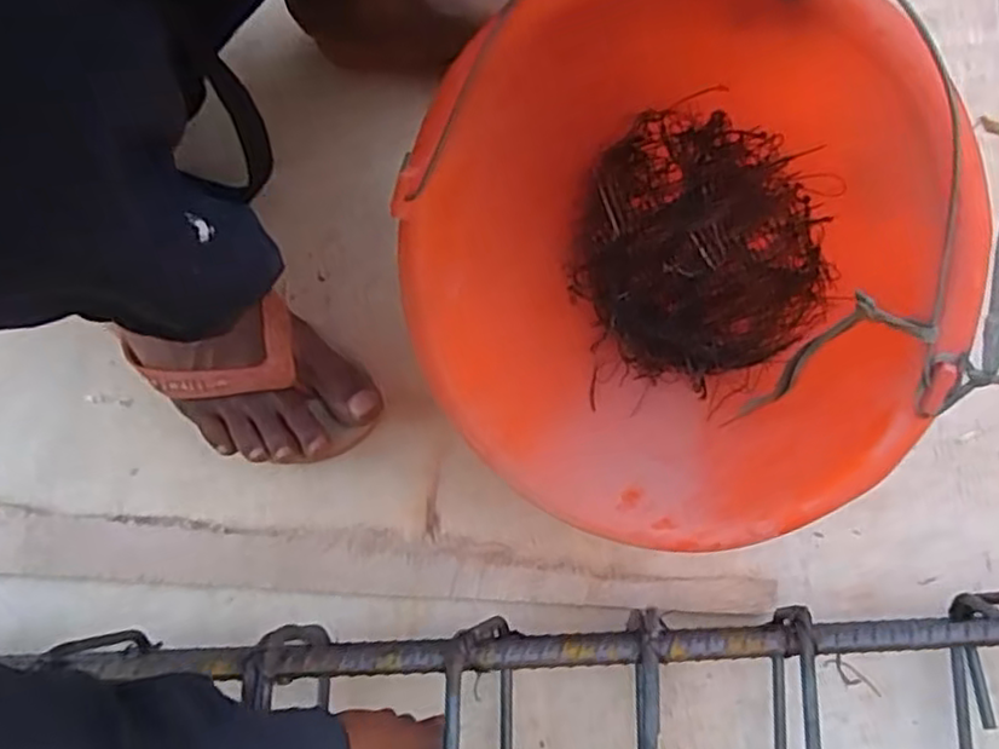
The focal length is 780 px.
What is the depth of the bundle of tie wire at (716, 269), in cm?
44.8
